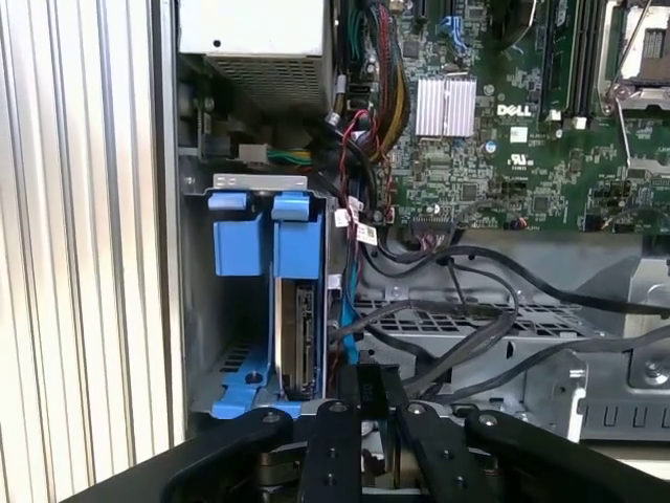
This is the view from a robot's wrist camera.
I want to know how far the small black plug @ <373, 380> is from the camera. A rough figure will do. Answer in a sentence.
In this image, the depth of the small black plug @ <373, 380> is roughly 14 centimeters.
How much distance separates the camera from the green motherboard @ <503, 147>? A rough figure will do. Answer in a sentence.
The z-distance from the camera to the green motherboard @ <503, 147> is 32 centimeters.
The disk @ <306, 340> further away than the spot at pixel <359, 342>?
No
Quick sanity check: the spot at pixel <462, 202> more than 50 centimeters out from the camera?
No
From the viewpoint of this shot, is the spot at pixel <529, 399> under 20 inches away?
Yes
